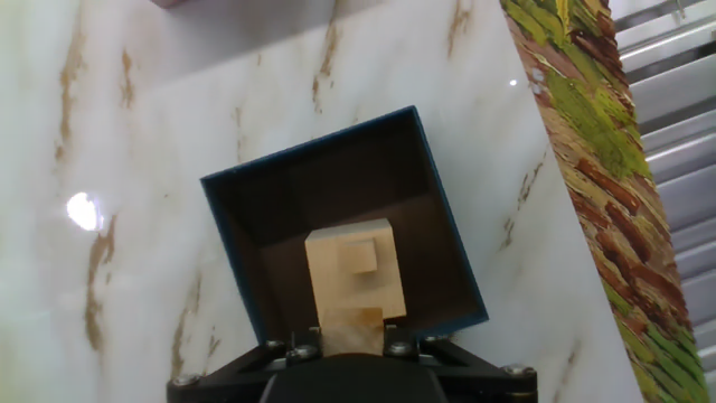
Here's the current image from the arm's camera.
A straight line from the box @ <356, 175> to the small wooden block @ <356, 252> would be 9.1 centimetres long.
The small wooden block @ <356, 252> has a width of 2.4 centimetres.
